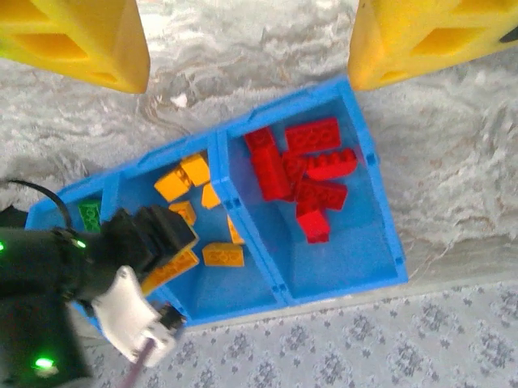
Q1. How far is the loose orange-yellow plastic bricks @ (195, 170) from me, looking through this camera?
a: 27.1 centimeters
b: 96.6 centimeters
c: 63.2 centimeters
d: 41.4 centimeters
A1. d

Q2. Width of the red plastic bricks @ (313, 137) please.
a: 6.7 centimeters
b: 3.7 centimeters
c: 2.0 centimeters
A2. b

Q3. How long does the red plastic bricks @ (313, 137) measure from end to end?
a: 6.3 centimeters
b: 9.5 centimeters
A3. a

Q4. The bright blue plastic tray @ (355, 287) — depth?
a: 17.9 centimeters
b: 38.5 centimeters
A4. b

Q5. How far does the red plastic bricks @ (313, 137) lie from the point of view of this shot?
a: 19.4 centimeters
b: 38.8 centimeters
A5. b

